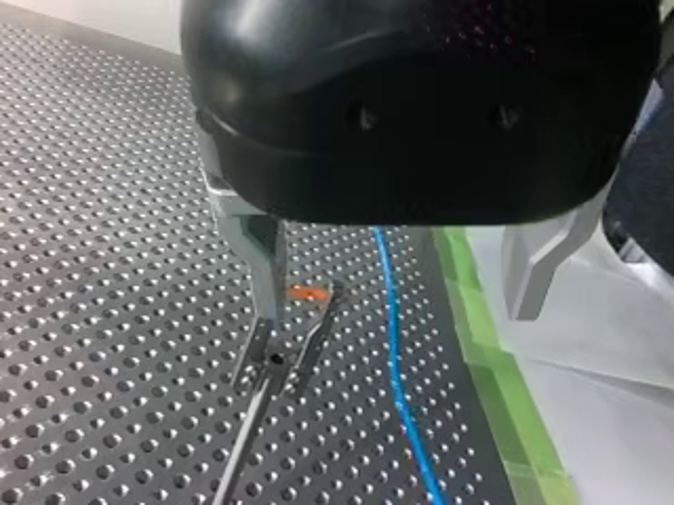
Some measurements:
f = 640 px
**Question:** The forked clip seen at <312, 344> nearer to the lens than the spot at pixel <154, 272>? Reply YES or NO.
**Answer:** YES

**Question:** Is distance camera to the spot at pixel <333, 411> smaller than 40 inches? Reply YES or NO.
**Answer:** YES

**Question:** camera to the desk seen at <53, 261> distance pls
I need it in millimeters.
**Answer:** ~452 millimeters

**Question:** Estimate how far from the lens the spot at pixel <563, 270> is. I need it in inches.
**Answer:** ~29 inches

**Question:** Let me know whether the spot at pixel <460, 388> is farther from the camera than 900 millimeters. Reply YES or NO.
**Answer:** NO

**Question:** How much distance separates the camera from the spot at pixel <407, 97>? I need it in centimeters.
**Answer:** ~8 centimeters

